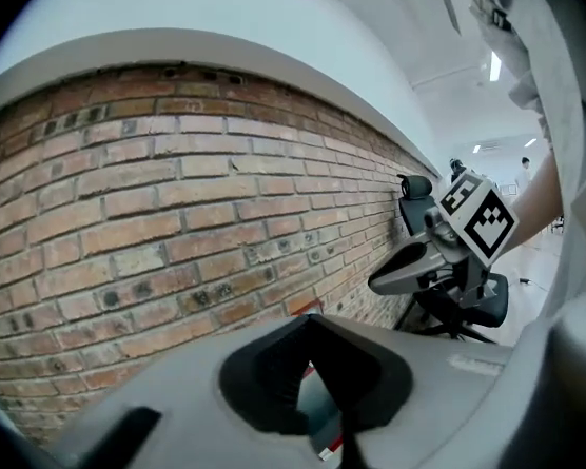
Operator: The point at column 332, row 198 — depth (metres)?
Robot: 0.581
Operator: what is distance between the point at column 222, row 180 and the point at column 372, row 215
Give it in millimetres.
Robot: 697
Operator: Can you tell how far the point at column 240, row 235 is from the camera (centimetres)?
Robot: 38.7
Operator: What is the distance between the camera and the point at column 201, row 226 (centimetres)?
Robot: 33.5
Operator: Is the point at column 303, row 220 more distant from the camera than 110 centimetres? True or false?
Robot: False.
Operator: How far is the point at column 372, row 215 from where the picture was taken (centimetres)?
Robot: 75.3
